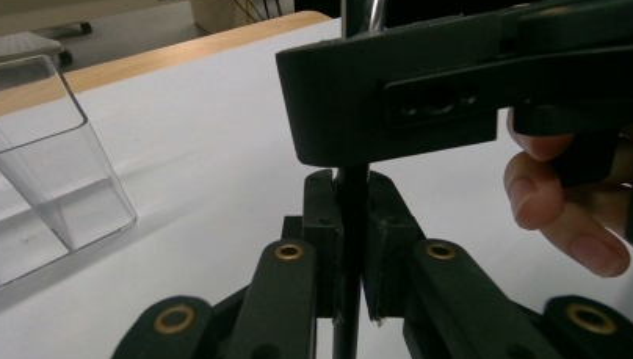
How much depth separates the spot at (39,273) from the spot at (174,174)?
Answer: From the camera, the spot at (174,174) is more distant than the spot at (39,273) by 0.065 m.
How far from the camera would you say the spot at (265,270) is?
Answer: In this image, the depth of the spot at (265,270) is roughly 0.066 m.
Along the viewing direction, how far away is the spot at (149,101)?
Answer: The z-distance from the camera to the spot at (149,101) is 0.339 m.
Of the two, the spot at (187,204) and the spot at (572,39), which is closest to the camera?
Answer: Checking the spot at (187,204) against the spot at (572,39), the one with less depth is the spot at (572,39).
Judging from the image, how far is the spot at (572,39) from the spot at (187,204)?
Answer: The direct distance between the spot at (572,39) and the spot at (187,204) works out to 0.236 m.
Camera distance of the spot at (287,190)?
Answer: From the lens, the spot at (287,190) is about 0.266 m away.
